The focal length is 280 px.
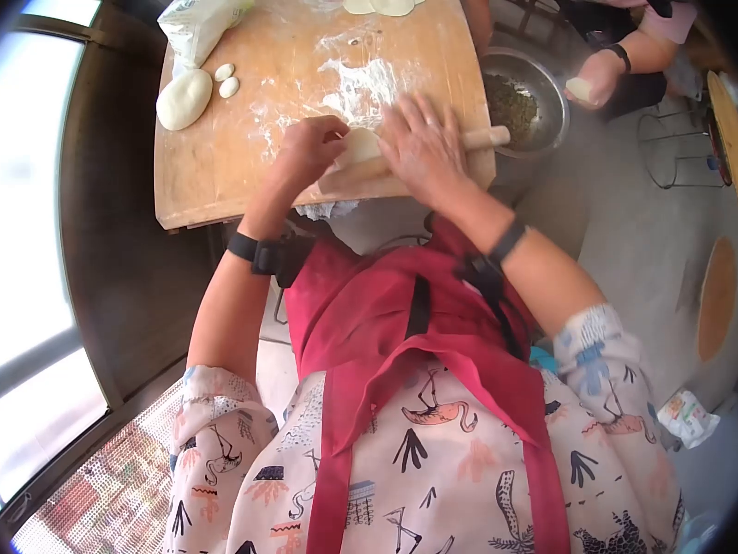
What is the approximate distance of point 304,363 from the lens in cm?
41.1

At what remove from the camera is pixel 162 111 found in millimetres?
354

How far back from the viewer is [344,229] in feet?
3.147

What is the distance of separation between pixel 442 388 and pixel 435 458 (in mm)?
60

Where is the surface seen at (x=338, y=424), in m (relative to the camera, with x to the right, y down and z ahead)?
(-0.023, 0.112, 0.193)

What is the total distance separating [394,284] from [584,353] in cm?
28.4

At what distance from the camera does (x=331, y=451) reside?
0.168 metres

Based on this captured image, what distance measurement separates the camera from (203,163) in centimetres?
40.5

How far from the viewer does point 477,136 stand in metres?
0.325

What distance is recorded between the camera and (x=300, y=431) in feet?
0.640

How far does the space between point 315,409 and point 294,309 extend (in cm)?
26.7

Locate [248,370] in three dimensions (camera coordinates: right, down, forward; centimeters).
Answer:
(-13.6, 10.6, 28.9)

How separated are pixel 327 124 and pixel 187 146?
304 millimetres

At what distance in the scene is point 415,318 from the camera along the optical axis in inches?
13.54

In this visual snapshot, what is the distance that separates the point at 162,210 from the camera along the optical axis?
43.5cm

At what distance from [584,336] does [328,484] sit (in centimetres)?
25.2

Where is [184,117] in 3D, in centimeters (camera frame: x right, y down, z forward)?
(-32.0, -28.3, 36.1)
